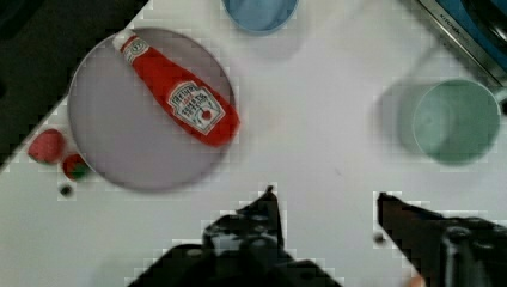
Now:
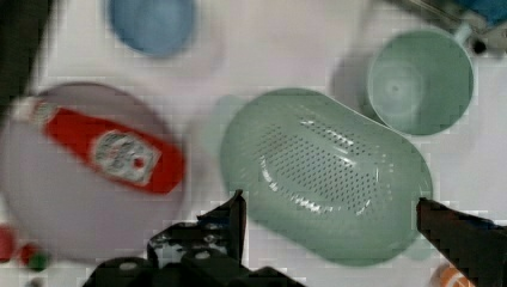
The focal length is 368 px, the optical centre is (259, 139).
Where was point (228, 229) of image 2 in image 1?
on the gripper
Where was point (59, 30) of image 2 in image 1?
out of view
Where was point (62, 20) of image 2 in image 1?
out of view
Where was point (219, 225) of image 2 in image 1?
on the gripper
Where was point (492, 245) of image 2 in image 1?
on the gripper
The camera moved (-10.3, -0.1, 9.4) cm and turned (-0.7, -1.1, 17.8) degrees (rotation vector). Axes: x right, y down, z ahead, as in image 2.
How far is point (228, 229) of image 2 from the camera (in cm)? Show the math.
Match in image 1: it moves with the camera, so can't triangulate
Depth by eye ≈ 12.0 cm
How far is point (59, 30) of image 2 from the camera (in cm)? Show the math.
Match in image 1: out of view, so can't triangulate
Depth by eye ≈ 47.9 cm
